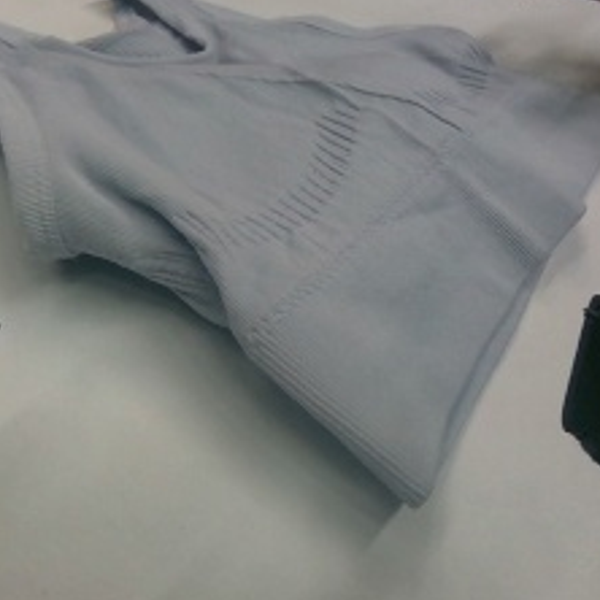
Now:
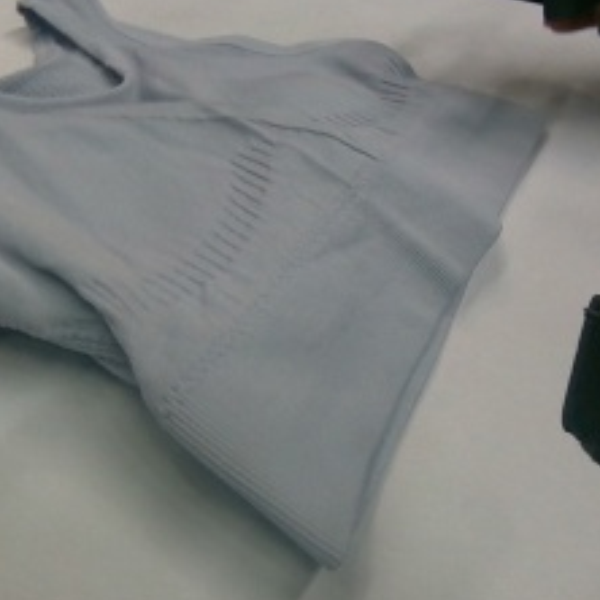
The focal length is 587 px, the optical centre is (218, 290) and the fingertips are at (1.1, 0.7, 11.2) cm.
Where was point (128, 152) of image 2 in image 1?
[214, 107]
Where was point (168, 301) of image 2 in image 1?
[257, 240]
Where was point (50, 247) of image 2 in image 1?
[144, 180]
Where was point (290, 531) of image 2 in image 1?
[372, 466]
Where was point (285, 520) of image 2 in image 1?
[367, 455]
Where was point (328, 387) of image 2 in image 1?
[411, 339]
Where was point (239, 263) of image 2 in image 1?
[324, 215]
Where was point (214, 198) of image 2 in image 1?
[300, 154]
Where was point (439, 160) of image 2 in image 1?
[520, 143]
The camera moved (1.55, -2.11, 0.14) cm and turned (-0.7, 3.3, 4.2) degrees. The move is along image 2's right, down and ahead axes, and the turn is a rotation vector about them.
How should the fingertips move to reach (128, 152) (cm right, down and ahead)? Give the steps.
In image 1: (214, 107)
Lens distortion: small
With the camera's turn undone = (214, 107) rotated by (0.7, -3.3, -4.2) degrees = (166, 101)
Parallax in y = 101 - 152 = -51 px
Pixels from centre = 101 - 290 = -189 px
Depth = (focal length · move down - pixels from centre · move ahead) / parallax = (587 · (-2.11) - (-189) · 0.14) / (-51) = (-1238.57 - (-26.46)) / (-51) = -1212.11 / (-51) = 23.8 cm
Right of the camera = (x - centre x) · depth / focal length = (128 - 218) · 23.8 / 587 = -3.6 cm
Down from the camera = (y - centre y) · depth / focal length = (152 - 290) · 23.8 / 587 = -5.6 cm
From the fingertips = (right, down, depth) - fingertips = (-3.6, -5.6, 23.8) - (1.1, 0.7, 11.2) = (-4.7, -6.3, 12.6) cm
Between the fingers? no
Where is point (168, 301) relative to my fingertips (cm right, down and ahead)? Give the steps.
In image 1: (257, 240)
Lens distortion: small
With the camera's turn undone = (257, 240) rotated by (0.7, -3.3, -4.2) degrees = (219, 231)
Parallax in y = 231 - 301 = -70 px
Pixels from centre = 231 - 290 = -59 px
Depth = (focal length · move down - pixels from centre · move ahead) / parallax = (587 · (-2.11) - (-59) · 0.14) / (-70) = (-1238.57 - (-8.26)) / (-70) = -1230.31 / (-70) = 17.6 cm
Right of the camera = (x - centre x) · depth / focal length = (168 - 218) · 17.6 / 587 = -1.5 cm
Down from the camera = (y - centre y) · depth / focal length = (301 - 290) · 17.6 / 587 = 0.3 cm
From the fingertips = (right, down, depth) - fingertips = (-1.5, 0.3, 17.6) - (1.1, 0.7, 11.2) = (-2.6, -0.4, 6.4) cm
Between the fingers? no
